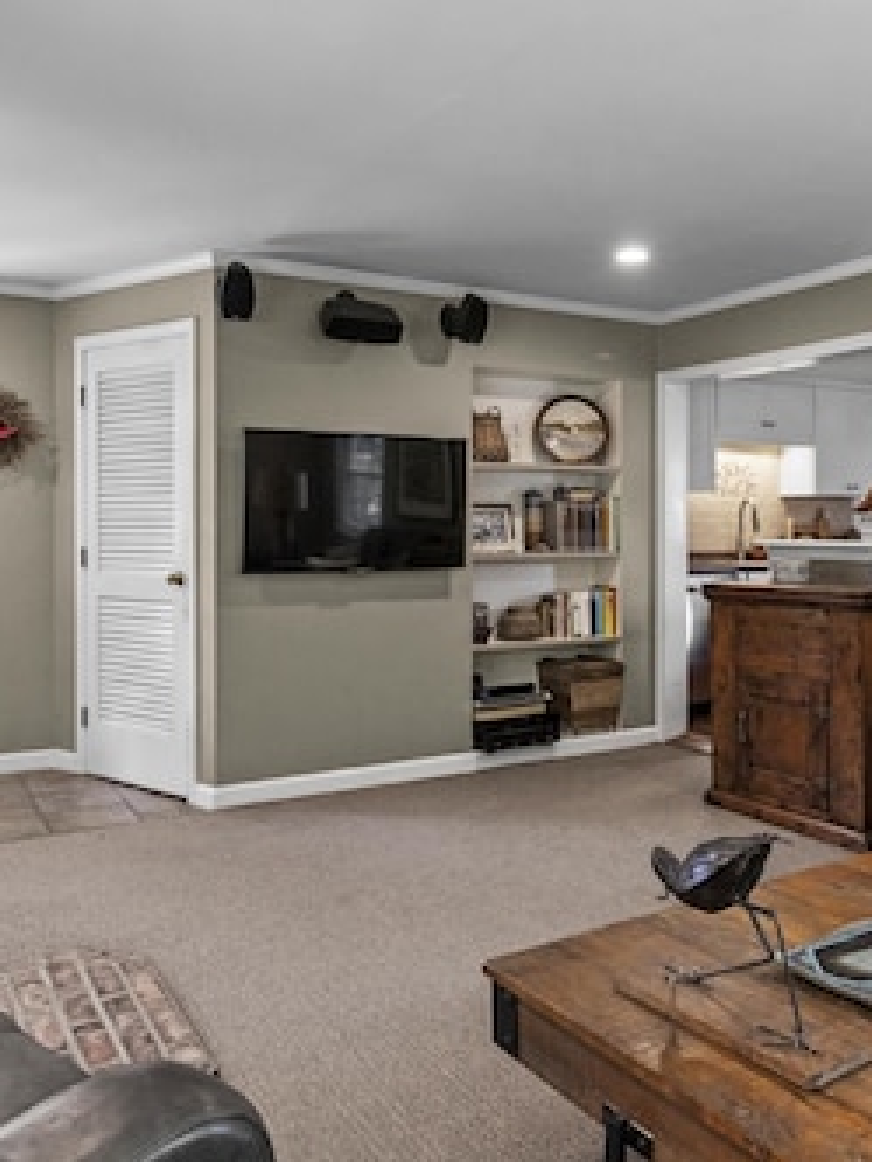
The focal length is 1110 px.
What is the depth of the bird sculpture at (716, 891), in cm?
160.8
